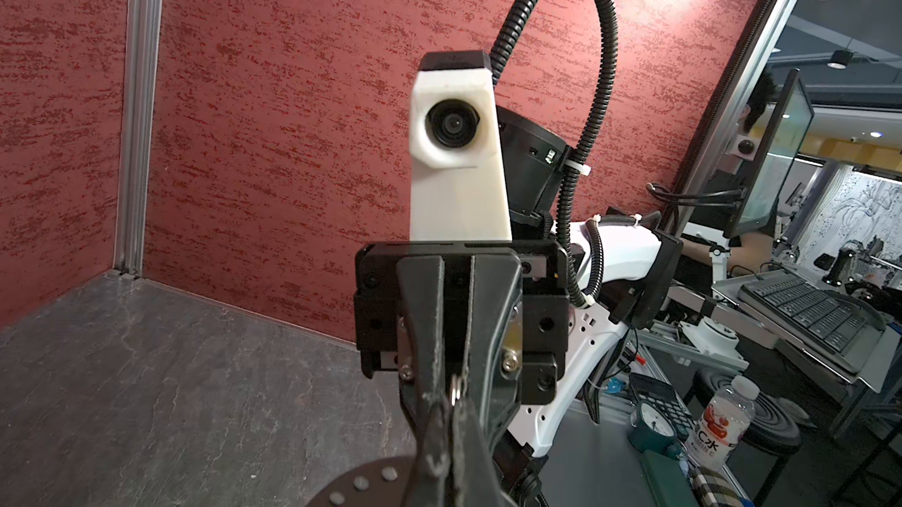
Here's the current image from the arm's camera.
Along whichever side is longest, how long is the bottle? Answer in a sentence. It's 17.8 centimetres long.
